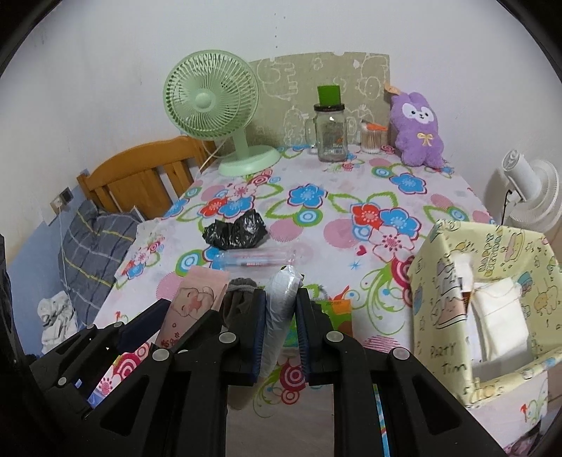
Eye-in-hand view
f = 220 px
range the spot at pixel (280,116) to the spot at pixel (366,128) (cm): 25.3
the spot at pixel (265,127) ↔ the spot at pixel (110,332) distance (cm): 64.4
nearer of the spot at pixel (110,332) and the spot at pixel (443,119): spot at pixel (110,332)
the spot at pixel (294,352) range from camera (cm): 20.0
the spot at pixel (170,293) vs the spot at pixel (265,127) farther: spot at pixel (265,127)
